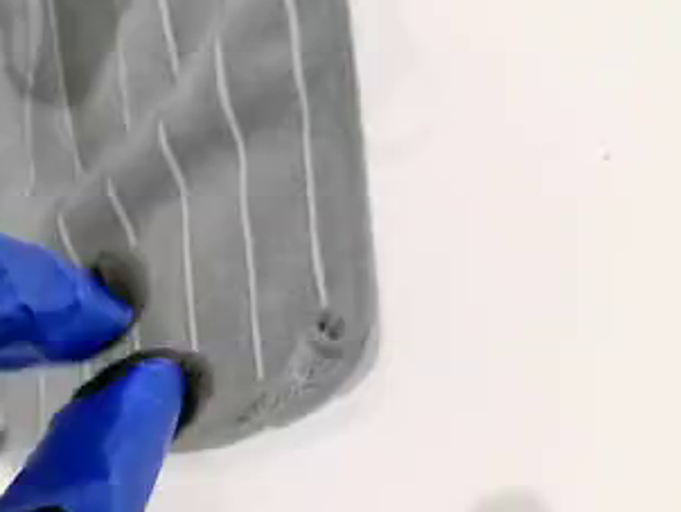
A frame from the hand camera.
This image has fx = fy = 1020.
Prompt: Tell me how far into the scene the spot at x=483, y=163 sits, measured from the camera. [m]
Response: 0.26 metres.

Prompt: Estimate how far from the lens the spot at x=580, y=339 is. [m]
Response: 0.24 metres.

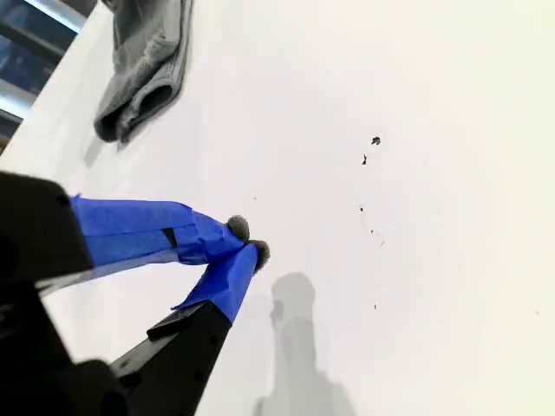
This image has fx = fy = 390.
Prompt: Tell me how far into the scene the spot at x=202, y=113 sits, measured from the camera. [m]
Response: 0.25 metres.

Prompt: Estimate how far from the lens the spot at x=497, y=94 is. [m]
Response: 0.13 metres.

